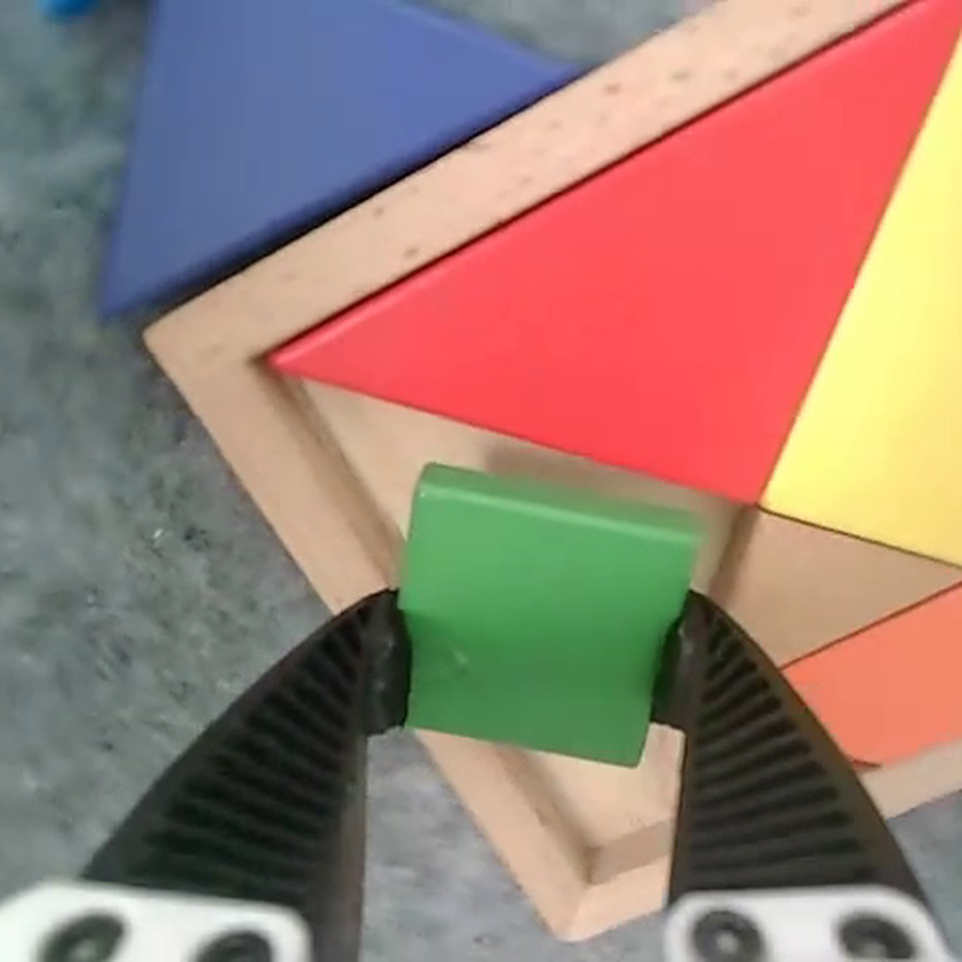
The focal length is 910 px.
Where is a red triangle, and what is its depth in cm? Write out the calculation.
Pixel: (642, 325)
Edges: (613, 167), (774, 461)
Size in the image = sqrt((774 - 613)**2 + (461 - 167)**2) = 335 px
True size ~ 4.7 cm
Distance from the camera = focal length * true size / size in the image = 910 * 4.7 / 335 = 12.8 cm
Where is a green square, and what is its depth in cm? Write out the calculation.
Pixel: (540, 592)
Edges: (402, 591), (664, 639)
Size in the image = sqrt((664 - 402)**2 + (639 - 591)**2) = 266 px
True size ~ 3.5 cm
Distance from the camera = focal length * true size / size in the image = 910 * 3.5 / 266 = 12.0 cm
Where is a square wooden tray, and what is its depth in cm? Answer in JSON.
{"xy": [329, 459], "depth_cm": 13.5}
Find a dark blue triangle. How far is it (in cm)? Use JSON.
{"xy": [285, 109], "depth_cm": 11.3}
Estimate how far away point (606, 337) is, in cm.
12.3
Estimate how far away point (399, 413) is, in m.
0.14
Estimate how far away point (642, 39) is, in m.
0.12
